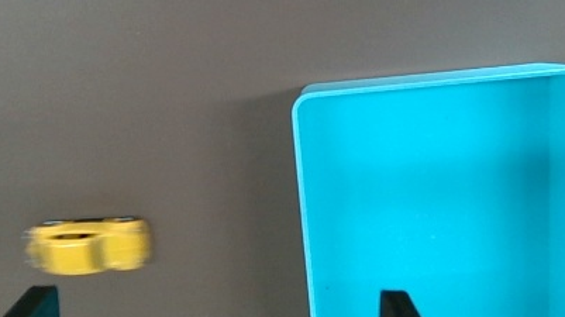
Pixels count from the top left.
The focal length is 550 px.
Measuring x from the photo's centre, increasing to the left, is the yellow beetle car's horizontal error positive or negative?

positive

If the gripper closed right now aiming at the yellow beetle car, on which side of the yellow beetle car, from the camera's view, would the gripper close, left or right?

right

